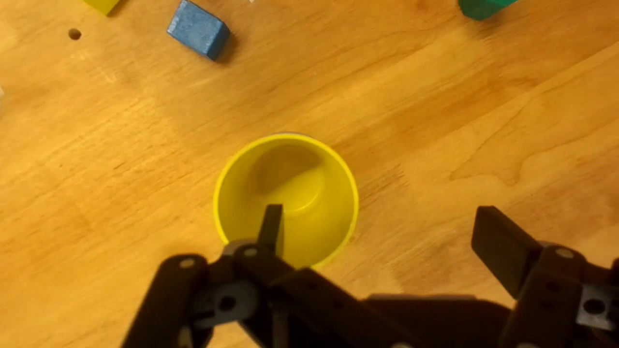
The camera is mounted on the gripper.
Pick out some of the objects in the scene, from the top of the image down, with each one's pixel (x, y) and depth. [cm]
blue wooden block: [198, 29]; 26.5 cm
yellow cup: [316, 189]; 31.4 cm

